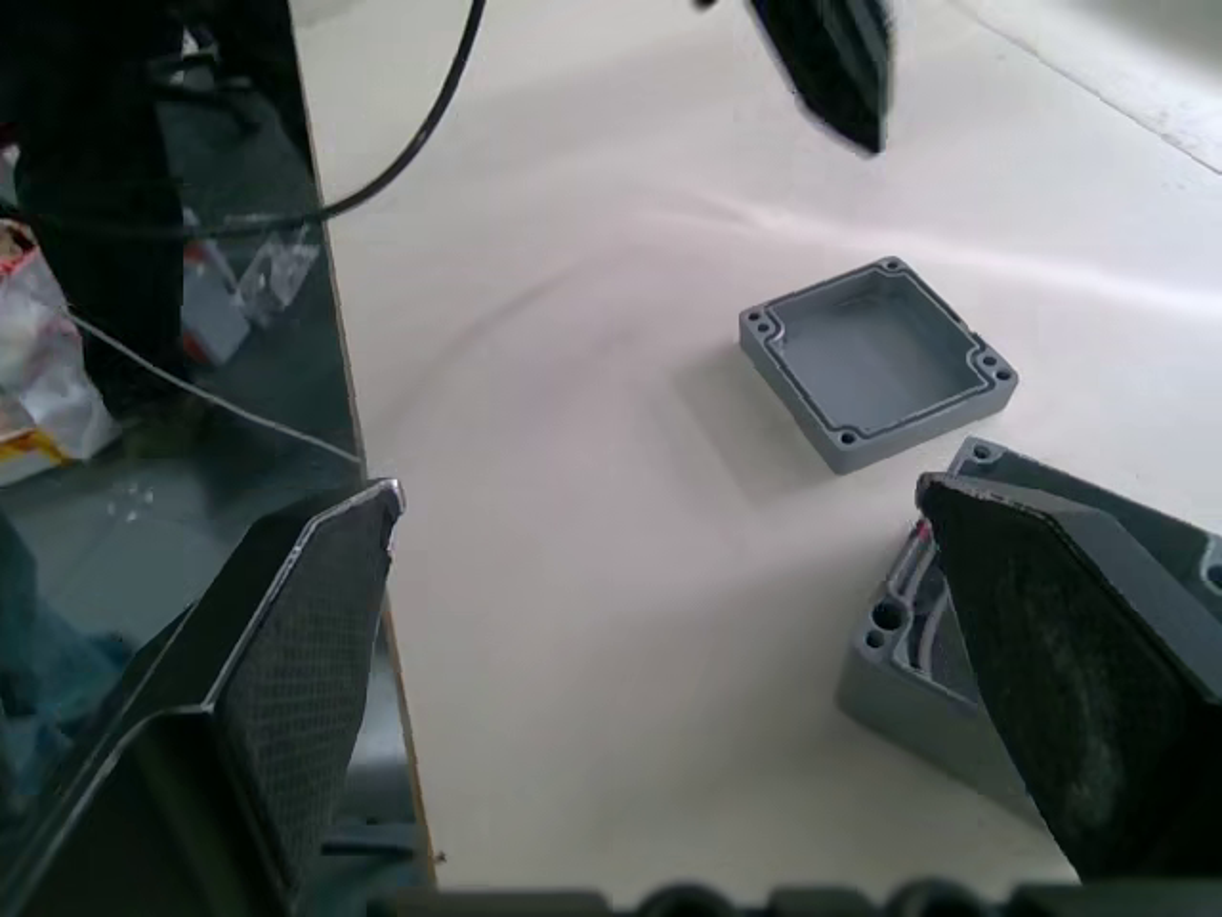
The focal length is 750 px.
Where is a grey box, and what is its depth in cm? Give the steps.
Position in the image: (875, 367)
Opposite edges: (781, 398), (963, 323)
Apparent size = √((963 - 781)² + (398 - 323)²) = 197 px
Actual size ≈ 7.1 cm
Distance = focal length × actual size / apparent size = 750 × 7.1 / 197 = 27.0 cm
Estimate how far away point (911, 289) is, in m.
0.284
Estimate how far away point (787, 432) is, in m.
0.267
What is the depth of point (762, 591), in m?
0.232
